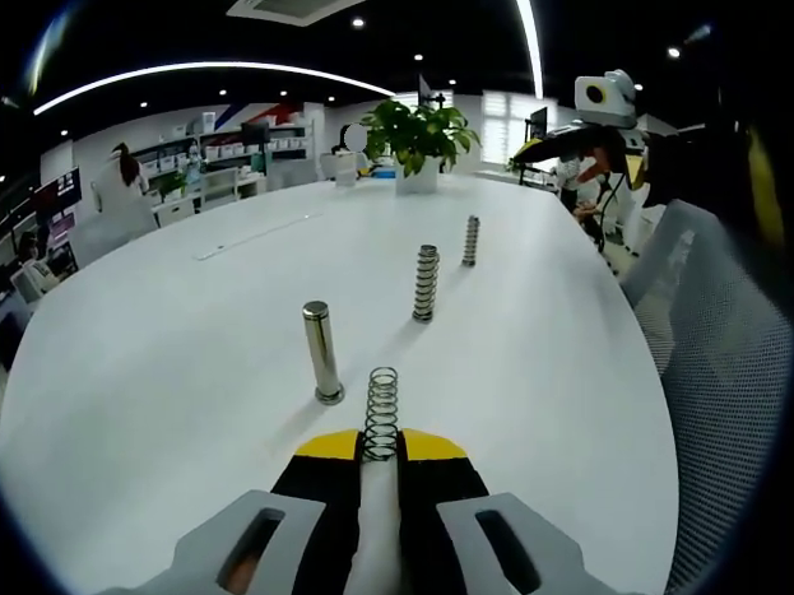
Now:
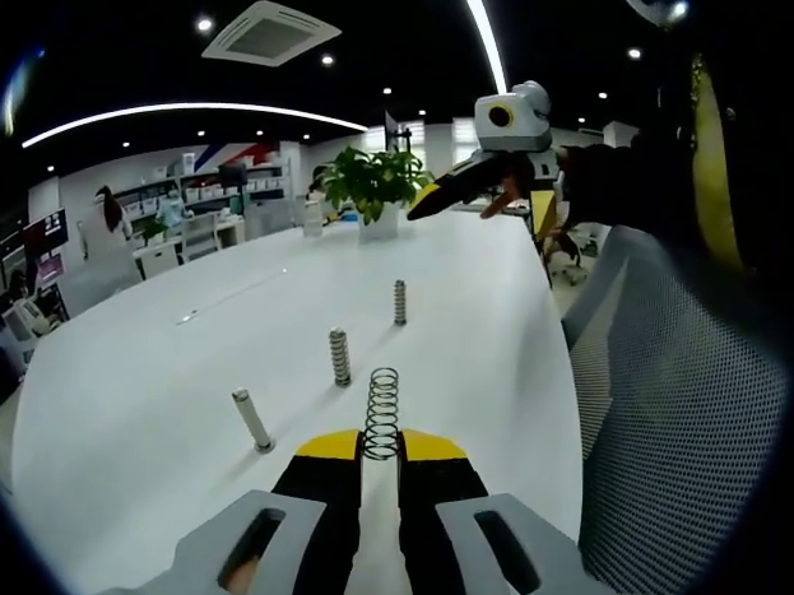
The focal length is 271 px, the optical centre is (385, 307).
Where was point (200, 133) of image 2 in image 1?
[222, 92]
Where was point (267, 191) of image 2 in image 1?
[289, 151]
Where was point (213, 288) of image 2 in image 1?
[240, 228]
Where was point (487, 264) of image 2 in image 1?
[535, 225]
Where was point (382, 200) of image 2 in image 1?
[424, 154]
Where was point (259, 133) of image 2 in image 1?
[283, 93]
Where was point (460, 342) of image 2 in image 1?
[535, 289]
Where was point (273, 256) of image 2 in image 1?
[304, 202]
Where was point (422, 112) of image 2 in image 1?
[452, 82]
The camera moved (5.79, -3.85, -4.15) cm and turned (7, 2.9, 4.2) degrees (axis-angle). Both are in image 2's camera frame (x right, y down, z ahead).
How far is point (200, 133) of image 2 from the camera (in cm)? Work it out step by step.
Match in image 1: (222, 92)
Lens distortion: too large to triangulate
Estimated depth ≈ 373.1 cm
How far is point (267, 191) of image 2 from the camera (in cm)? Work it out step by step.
Match in image 1: (289, 151)
Lens distortion: too large to triangulate
Estimated depth ≈ 542.2 cm
